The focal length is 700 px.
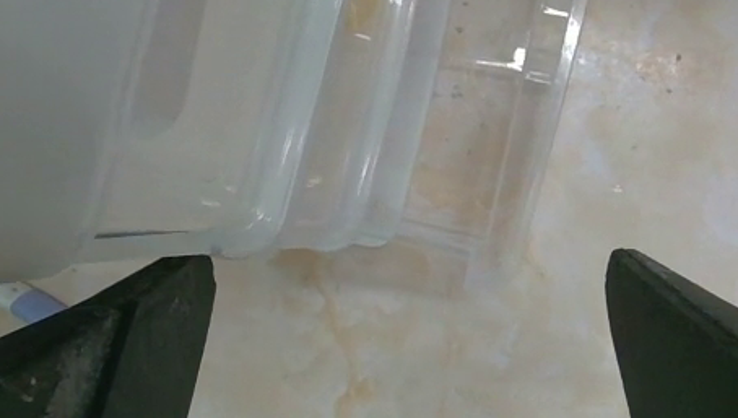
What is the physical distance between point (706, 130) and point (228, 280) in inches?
7.39

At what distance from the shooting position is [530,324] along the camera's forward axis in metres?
0.255

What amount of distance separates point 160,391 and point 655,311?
0.279 ft

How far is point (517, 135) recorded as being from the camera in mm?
258

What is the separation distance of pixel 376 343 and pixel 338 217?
50 millimetres

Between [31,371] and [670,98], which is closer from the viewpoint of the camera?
[31,371]

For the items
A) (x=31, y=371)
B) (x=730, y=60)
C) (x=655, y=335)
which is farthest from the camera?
(x=730, y=60)

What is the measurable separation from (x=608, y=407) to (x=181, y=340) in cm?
17.3

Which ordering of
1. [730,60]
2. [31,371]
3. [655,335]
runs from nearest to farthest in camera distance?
[31,371], [655,335], [730,60]

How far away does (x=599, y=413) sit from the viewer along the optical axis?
24.9 cm

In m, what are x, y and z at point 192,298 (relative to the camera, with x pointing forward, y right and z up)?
(0.137, -0.034, -0.017)

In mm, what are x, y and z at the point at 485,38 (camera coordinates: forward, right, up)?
(261, 44, 64)

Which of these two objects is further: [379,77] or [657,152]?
[379,77]

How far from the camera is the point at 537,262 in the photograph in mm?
255

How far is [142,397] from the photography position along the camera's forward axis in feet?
0.373

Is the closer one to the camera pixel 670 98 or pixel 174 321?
pixel 174 321

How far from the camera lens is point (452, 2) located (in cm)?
26.4

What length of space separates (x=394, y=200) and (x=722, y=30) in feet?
0.441

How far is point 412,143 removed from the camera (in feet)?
0.872

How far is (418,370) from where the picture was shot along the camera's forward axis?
263mm

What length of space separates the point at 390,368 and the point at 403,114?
0.313 feet

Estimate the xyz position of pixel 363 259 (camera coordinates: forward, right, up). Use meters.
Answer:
(0.269, -0.002, -0.019)

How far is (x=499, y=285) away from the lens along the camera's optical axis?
258 mm
